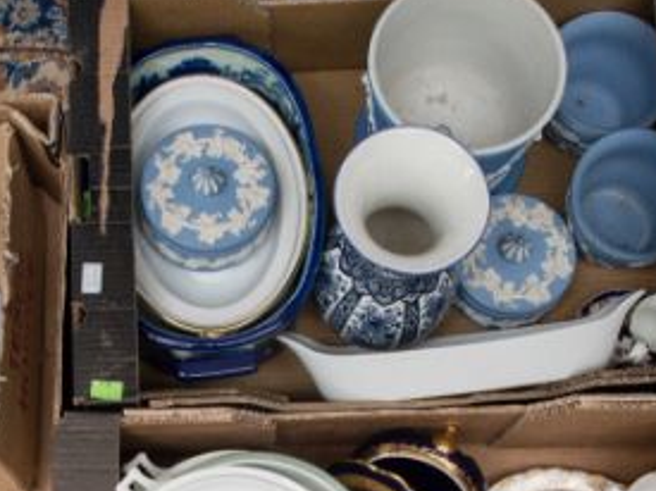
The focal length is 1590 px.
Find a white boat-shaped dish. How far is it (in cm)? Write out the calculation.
Position in the image: (466, 358)
Edge pixels: (313, 377), (619, 334)
Size in pixels = sqrt((619 - 313)**2 + (377 - 334)**2) = 309 px
True size ~ 23.9 cm
Depth = focal length * true size / size in pixels = 1590 * 23.9 / 309 = 123.0 cm
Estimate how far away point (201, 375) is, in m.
1.28
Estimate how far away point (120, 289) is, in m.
1.19
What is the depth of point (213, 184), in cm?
120.8
